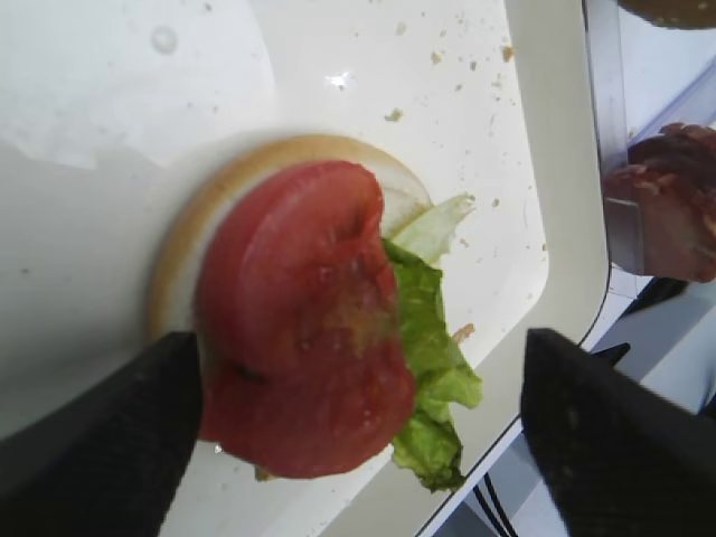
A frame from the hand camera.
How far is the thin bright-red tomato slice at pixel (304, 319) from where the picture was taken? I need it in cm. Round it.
13 cm.
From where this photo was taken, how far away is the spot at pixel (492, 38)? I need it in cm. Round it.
19 cm.
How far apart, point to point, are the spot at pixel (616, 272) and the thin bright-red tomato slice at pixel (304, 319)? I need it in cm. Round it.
22 cm.
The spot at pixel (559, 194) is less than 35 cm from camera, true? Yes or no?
Yes.
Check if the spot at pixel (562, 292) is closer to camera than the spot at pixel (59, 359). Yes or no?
No.
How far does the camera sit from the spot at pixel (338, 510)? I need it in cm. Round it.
21 cm.
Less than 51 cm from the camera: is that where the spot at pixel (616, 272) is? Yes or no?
Yes.
